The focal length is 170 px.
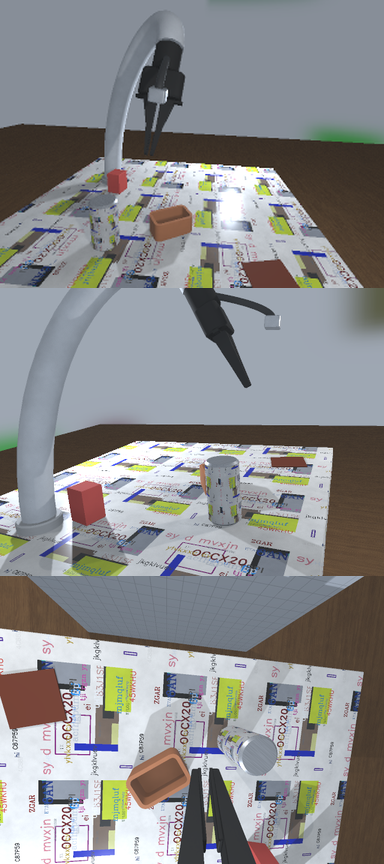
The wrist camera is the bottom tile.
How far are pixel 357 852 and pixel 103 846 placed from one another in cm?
201.8

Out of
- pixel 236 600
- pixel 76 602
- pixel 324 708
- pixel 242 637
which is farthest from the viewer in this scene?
pixel 242 637

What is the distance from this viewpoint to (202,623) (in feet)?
2.506

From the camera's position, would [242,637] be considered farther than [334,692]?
Yes

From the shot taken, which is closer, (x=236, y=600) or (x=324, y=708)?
(x=324, y=708)

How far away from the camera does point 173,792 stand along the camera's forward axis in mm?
329

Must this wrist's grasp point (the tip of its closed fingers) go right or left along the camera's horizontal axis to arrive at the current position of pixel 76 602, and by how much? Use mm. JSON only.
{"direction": "left", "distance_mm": 458}

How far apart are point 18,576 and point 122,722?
1.186 metres

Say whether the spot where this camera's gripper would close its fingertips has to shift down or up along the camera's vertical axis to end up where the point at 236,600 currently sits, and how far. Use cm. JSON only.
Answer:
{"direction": "up", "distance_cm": 44.3}

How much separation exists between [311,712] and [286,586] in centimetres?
38.3

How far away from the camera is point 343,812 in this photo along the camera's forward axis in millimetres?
1339

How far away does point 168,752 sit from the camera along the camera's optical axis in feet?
1.108

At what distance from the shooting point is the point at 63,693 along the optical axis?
0.327 meters

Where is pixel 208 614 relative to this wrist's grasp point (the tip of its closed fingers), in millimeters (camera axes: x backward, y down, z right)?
(-561, -458, 58)

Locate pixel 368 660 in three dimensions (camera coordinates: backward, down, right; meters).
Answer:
(-1.240, -0.434, 1.278)

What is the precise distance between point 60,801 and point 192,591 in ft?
2.194

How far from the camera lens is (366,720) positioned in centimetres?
128.8

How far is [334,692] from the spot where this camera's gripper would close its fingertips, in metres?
0.460

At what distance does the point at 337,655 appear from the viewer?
119.9cm

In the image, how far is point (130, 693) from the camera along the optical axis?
346mm

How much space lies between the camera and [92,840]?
36.3 centimetres

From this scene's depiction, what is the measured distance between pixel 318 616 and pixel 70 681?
1.491m

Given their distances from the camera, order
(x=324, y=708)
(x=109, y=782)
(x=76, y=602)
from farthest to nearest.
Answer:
(x=76, y=602) > (x=324, y=708) > (x=109, y=782)

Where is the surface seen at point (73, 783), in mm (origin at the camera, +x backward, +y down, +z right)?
(-346, 128, -238)

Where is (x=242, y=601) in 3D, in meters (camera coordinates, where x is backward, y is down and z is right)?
(-0.587, -0.404, 0.174)

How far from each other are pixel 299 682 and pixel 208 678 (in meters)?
0.217

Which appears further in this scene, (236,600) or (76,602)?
(76,602)
